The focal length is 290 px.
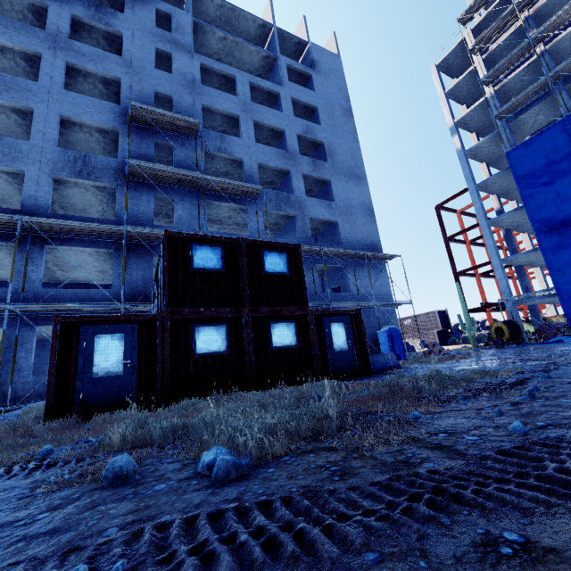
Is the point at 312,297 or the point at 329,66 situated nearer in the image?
the point at 312,297

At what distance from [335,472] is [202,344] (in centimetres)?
681

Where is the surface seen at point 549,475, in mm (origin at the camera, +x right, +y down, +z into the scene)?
(1580, 1142, 1711)

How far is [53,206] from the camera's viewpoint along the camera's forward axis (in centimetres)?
1845

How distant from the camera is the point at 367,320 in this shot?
22312 mm

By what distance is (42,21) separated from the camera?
18.8 m

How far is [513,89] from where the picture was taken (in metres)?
27.4

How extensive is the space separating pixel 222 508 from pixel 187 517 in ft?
0.79

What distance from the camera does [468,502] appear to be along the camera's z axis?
1603mm

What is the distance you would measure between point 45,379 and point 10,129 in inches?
612

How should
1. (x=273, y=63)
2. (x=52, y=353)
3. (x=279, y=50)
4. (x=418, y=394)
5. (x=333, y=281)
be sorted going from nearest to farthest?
(x=418, y=394)
(x=52, y=353)
(x=333, y=281)
(x=273, y=63)
(x=279, y=50)

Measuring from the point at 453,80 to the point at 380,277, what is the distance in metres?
29.1

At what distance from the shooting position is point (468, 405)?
4008mm

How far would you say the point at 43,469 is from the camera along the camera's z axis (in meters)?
3.22

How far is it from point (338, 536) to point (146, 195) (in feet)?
62.5

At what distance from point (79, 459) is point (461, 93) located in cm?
4317

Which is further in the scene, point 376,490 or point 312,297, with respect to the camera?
point 312,297

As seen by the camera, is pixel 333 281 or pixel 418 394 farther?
pixel 333 281

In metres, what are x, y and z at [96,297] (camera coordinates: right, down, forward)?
(-9.54, 0.61, 14.44)

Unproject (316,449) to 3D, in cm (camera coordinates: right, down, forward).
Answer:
(31, 164, 287)

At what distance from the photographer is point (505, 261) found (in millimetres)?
26516

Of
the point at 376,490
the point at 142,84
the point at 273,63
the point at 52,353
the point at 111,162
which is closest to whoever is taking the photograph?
the point at 376,490

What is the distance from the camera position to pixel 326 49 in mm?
30547
